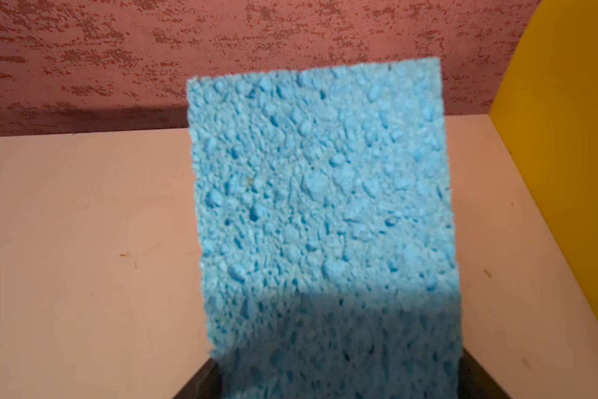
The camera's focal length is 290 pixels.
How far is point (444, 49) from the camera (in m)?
0.31
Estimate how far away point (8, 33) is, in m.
0.31
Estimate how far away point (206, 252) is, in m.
0.08
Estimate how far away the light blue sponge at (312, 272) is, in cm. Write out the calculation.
Real size ≈ 7.1 cm
Edges: (203, 281), (454, 261)
Size in pixels = √((454 - 203)² + (281 - 261)²) = 252 px
Distance from the camera = focal length × real size / size in pixels = 290 × 7.1 / 252 = 8.2 cm
